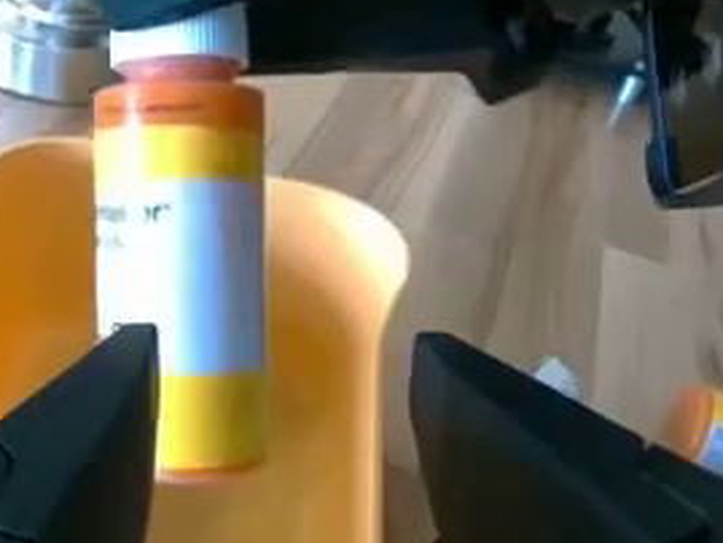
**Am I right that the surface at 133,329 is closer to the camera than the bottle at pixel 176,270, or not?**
yes

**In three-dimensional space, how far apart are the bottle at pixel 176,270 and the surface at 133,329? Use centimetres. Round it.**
around 5 cm

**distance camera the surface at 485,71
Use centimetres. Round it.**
around 22 cm

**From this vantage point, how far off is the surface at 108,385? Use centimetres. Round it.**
around 8 cm

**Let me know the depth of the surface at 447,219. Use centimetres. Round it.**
around 46 cm

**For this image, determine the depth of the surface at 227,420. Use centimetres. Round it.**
around 16 cm

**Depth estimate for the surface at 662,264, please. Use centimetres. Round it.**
around 47 cm

